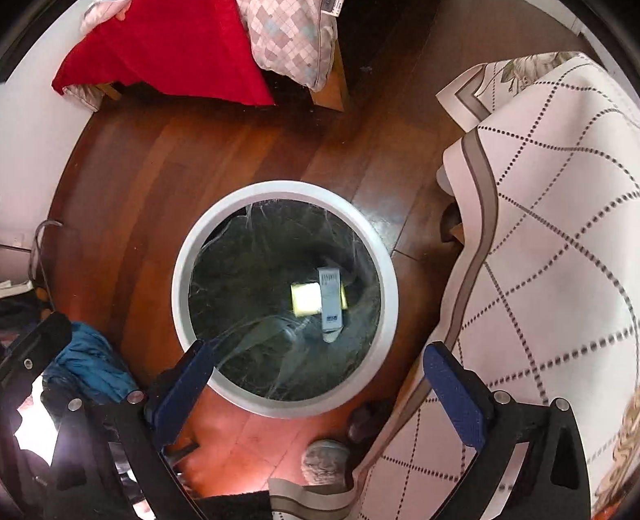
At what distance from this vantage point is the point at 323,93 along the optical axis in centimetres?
48.5

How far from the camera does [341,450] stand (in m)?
0.41

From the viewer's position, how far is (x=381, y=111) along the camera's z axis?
52.3 centimetres

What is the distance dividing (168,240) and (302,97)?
519 millimetres

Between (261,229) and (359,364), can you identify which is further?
(261,229)

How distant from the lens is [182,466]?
1.659ft

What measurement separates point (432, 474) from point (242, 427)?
1.797 feet

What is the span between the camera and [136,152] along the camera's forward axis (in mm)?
679

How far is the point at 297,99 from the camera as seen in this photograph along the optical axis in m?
0.57

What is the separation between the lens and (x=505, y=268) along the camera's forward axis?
0.455 feet

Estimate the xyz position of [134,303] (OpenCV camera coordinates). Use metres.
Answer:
(-0.545, 0.122, 0.589)

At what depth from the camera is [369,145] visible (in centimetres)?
51.7

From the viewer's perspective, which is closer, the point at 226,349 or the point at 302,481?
the point at 226,349

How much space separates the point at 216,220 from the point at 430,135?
1.648 feet

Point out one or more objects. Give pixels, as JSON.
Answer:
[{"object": "yellow cigarette pack", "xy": [305, 299]}, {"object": "white checked cloth", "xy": [543, 222]}, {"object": "grey carton", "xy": [331, 298]}]

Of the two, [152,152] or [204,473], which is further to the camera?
[152,152]

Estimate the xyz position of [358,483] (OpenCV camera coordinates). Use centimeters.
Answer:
(4.1, 23.1, 18.3)

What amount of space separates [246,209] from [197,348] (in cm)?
20.0
